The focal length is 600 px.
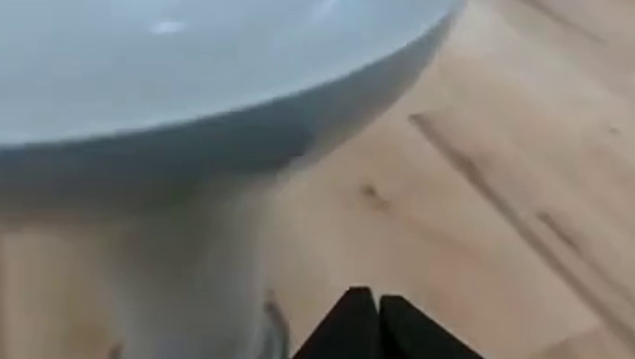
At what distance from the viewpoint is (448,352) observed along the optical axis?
0.257 ft

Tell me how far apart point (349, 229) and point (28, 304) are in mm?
109

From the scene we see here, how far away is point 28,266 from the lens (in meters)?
0.203

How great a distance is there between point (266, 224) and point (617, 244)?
0.125 meters

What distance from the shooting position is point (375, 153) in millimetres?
248

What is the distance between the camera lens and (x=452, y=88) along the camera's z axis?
0.929ft

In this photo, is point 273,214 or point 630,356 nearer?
point 630,356

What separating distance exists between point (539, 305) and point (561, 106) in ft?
0.384

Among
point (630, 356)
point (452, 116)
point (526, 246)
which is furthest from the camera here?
point (452, 116)

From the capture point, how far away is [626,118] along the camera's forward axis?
0.266 m

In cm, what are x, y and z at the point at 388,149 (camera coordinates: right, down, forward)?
(3.0, -1.2, 25.0)

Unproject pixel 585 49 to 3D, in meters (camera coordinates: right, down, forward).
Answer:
(0.138, -0.067, 0.311)

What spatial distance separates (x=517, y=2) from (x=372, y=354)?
31.5 cm

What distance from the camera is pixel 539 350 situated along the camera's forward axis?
0.178 m

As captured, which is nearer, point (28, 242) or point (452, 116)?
point (28, 242)

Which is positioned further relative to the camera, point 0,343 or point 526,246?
point 526,246

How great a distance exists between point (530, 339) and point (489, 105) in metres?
0.124

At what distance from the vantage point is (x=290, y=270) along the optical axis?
202 millimetres

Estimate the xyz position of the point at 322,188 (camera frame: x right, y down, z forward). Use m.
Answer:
(0.002, 0.004, 0.232)

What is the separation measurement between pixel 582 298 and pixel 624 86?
13.7 centimetres

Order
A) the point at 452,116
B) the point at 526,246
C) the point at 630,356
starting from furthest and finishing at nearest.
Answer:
the point at 452,116 > the point at 526,246 > the point at 630,356

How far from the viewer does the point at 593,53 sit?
307 mm

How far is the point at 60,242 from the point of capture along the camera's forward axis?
211 mm
